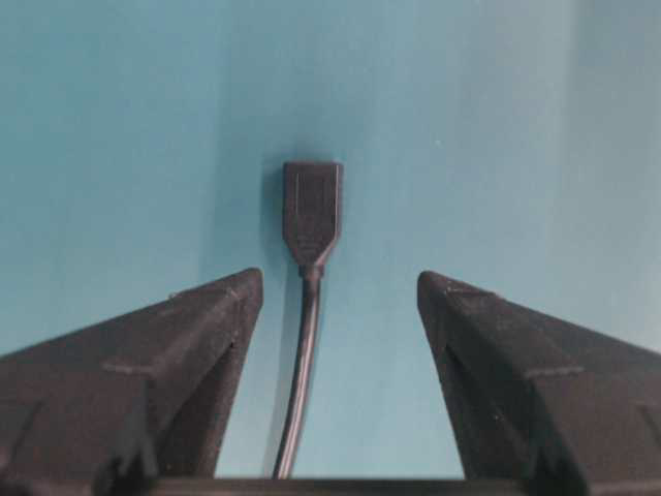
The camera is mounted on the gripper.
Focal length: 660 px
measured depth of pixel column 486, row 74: 22.1 cm
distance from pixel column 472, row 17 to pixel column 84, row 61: 13.0 cm
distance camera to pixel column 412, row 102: 22.1 cm
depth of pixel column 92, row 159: 22.2 cm
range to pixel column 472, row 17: 21.9 cm
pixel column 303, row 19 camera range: 21.8 cm
